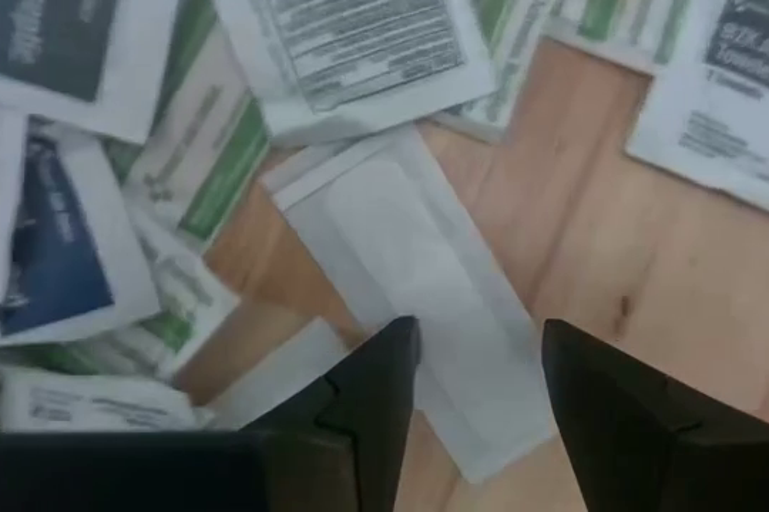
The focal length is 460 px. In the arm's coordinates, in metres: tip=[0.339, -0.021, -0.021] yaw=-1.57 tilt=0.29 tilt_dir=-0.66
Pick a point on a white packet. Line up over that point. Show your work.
White packet: at (739, 123)
Spot straight below the gripper: (479, 334)
Gap right in the picture ≈ 0.052 m
Gap up in the picture ≈ 0.048 m
Picture right, in the arm's axes = (cos(yaw), sin(yaw)) = (cos(-1.57), sin(-1.57)) = (0.001, -1.000)
Picture up, in the arm's axes = (-sin(yaw), cos(yaw)) = (1.000, 0.001)
Move = gap right × picture right + gap up × picture up = 0.052 × (0.001, -1.000) + 0.048 × (1.000, 0.001) = (0.048, -0.052) m
Goal = tip + move = (0.339, -0.021) + (0.048, -0.052) = (0.387, -0.073) m
Length of the move = √(0.048² + (-0.052)²) = 0.071 m
Lined up already (within 0.02 m)? 0.071 ≥ 0.02, so no
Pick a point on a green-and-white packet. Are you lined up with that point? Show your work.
Green-and-white packet: at (188, 171)
Spot straight below the gripper: (479, 334)
Gap right in the picture ≈ -0.058 m
Gap up in the picture ≈ 0.037 m
Picture right, in the arm's axes = (cos(yaw), sin(yaw)) = (cos(-1.57), sin(-1.57)) = (0.001, -1.000)
Picture up, in the arm's axes = (-sin(yaw), cos(yaw)) = (1.000, 0.001)
Move = gap right × picture right + gap up × picture up = -0.058 × (0.001, -1.000) + 0.037 × (1.000, 0.001) = (0.037, 0.058) m
Goal = tip + move = (0.339, -0.021) + (0.037, 0.058) = (0.376, 0.037) m
Length of the move = √(0.037² + 0.058²) = 0.069 m
Lined up (within 0.02 m)? 0.069 ≥ 0.02, so no
